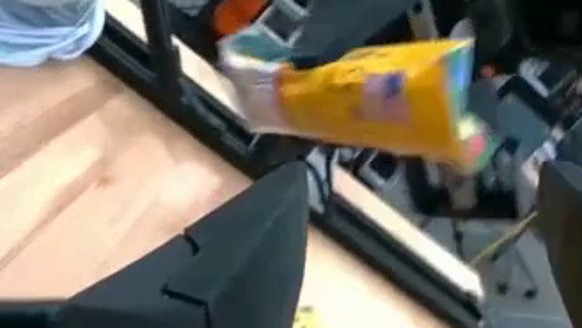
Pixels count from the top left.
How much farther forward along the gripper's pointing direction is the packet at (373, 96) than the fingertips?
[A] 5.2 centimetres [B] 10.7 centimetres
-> A
